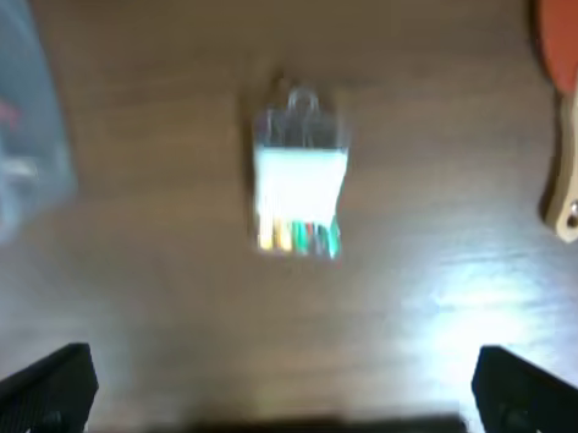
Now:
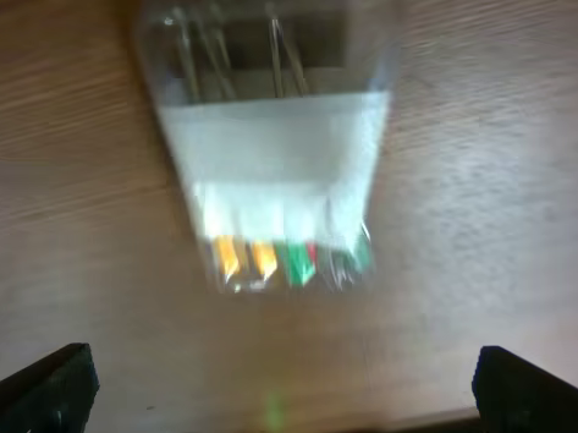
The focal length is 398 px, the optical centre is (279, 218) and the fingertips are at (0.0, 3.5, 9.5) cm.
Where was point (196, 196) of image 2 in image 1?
[260, 189]
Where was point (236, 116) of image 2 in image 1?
[284, 154]
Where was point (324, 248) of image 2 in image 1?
[314, 225]
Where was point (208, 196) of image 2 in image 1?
[265, 190]
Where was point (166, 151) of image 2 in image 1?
[251, 164]
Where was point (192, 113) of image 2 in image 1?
[267, 150]
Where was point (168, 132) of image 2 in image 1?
[254, 156]
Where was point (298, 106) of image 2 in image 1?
[309, 153]
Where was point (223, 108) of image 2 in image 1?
[279, 150]
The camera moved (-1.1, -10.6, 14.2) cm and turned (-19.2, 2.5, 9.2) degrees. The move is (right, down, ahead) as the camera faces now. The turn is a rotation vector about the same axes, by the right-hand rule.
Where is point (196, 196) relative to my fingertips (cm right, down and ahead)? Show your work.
In image 1: (260, 189)
Lens distortion: small
Without the rotation = (260, 189) rotated by (19.2, -2.5, -9.2) degrees = (224, 52)
Disparity in y = 52 − 196 = -144 px
Pixels from centre = 52 − 218 = -166 px
Depth = (focal length × move down − pixels from centre × move ahead) / disparity = (398 × (-10.6) − (-166) × 14.2) / (-144) = (-4218.8 − (-2357.2)) / (-144) = -1861.6 / (-144) = 12.9 cm
Right of the camera = (x − centre x) × depth / focal length = (196 − 279) × 12.9 / 398 = -2.7 cm
Down from the camera = (y − centre y) × depth / focal length = (196 − 218) × 12.9 / 398 = -0.7 cm
Offset = (right, down, depth) − fingertips = (-2.7, -0.7, 12.9) − (0.0, 3.5, 9.5) = (-2.7, -4.2, 3.4) cm
Is that point where the fingertips would close? no
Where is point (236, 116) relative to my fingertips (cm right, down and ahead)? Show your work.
In image 1: (284, 154)
Lens distortion: small
Without the rotation = (284, 154) rotated by (19.2, -2.5, -9.2) degrees = (243, 5)
Disparity in y = 5 − 116 = -111 px
Pixels from centre = 5 − 218 = -213 px
Depth = (focal length × move down − pixels from centre × move ahead) / disparity = (398 × (-10.6) − (-213) × 14.2) / (-111) = (-4218.8 − (-3024.6)) / (-111) = -1194.2 / (-111) = 10.8 cm
Right of the camera = (x − centre x) × depth / focal length = (236 − 279) × 10.8 / 398 = -1.2 cm
Down from the camera = (y − centre y) × depth / focal length = (116 − 218) × 10.8 / 398 = -2.8 cm
Offset = (right, down, depth) − fingertips = (-1.2, -2.8, 10.8) − (0.0, 3.5, 9.5) = (-1.2, -6.3, 1.3) cm
Is that point where the fingertips would close? no
